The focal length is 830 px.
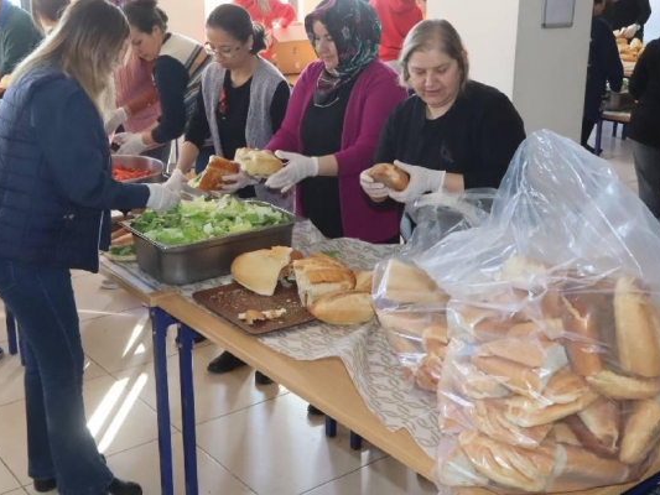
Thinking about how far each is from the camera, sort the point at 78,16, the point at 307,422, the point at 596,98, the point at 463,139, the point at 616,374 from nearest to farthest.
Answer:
the point at 616,374
the point at 78,16
the point at 463,139
the point at 307,422
the point at 596,98

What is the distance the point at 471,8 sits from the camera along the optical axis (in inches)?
134

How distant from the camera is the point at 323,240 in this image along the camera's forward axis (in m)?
2.36

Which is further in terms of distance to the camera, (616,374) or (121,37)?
(121,37)

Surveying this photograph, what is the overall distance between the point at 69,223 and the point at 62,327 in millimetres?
281

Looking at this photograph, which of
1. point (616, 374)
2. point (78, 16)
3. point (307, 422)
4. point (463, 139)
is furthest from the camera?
point (307, 422)

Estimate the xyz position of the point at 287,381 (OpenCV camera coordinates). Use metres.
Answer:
(-0.08, 0.26, 1.59)

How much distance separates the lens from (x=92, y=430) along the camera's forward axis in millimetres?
2735

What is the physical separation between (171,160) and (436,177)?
3.85 meters

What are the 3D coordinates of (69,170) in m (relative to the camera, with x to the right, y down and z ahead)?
(-0.58, -0.17, 1.85)

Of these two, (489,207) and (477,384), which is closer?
(477,384)

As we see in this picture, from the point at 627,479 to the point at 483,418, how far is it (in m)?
0.24

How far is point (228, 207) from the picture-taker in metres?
2.30

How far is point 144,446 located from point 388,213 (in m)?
1.09

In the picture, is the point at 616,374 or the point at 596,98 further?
the point at 596,98

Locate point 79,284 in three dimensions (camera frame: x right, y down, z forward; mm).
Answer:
(-1220, 178, 4034)

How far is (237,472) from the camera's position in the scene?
2502mm

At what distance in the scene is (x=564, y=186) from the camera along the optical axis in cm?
145

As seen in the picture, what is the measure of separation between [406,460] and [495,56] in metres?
2.37

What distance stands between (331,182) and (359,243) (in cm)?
50

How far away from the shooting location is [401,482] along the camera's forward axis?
246 centimetres

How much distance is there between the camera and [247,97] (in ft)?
9.77

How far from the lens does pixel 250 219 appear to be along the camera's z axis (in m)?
2.21
